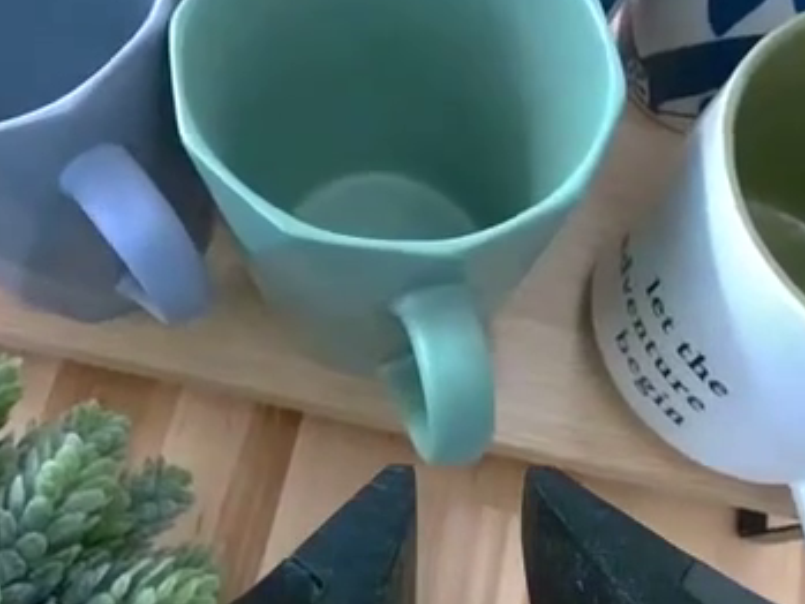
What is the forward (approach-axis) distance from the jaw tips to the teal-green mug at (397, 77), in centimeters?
11.1 centimeters

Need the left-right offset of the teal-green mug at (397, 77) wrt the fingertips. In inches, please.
left 0.6 inches

